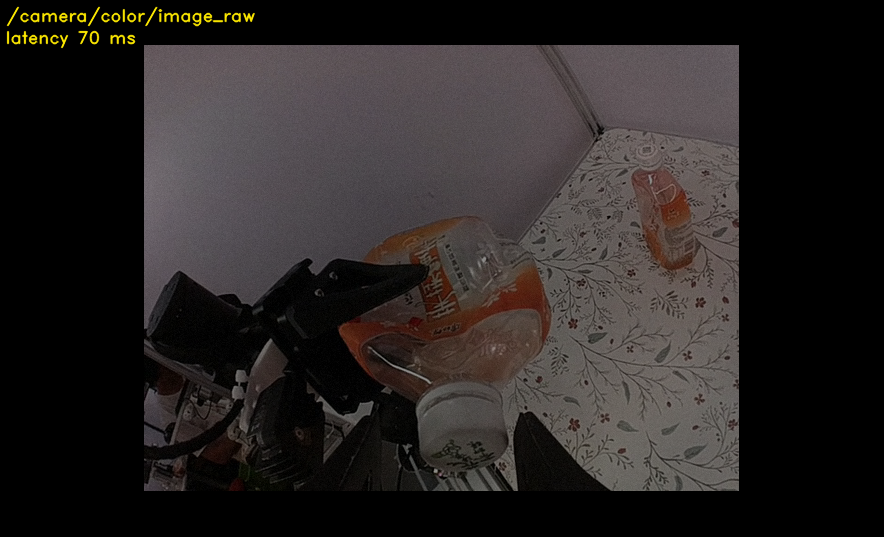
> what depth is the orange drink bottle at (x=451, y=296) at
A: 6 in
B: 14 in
A
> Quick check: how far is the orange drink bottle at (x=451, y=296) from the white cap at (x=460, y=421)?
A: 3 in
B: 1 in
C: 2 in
A
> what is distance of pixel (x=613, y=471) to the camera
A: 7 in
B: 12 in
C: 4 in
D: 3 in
B
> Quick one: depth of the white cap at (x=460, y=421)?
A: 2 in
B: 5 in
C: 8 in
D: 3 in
D
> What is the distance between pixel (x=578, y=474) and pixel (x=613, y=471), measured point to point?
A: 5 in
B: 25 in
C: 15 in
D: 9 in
C
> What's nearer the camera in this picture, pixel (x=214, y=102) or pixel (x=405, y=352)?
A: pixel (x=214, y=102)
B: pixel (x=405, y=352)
B
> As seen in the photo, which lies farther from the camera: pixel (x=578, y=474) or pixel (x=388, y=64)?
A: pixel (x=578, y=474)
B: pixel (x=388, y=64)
B
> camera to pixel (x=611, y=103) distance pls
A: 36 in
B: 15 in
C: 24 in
C
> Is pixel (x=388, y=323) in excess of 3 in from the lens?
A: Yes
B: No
A
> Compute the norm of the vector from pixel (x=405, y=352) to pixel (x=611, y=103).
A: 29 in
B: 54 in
A
